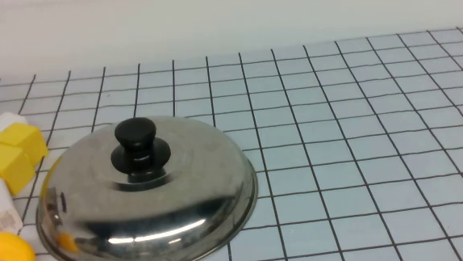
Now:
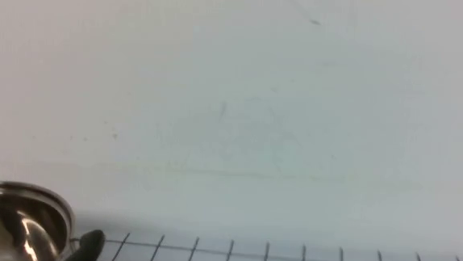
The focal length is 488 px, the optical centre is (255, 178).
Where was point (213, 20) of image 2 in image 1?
out of view
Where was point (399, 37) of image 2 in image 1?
out of view
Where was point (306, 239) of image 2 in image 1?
[140, 58]
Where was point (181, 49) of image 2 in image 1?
out of view
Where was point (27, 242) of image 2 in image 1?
out of view
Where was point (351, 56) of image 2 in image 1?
out of view
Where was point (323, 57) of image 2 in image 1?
out of view
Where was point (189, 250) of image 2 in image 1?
[29, 83]
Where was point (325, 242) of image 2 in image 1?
[158, 57]
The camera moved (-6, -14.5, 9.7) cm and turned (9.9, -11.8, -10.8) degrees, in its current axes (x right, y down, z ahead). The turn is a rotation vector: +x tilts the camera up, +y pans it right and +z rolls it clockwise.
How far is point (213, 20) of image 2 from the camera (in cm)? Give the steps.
Match in image 1: out of view, so can't triangulate
Depth: about 53.7 cm
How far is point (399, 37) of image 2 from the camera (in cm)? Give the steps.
Match in image 1: out of view, so can't triangulate
Depth: about 51.7 cm
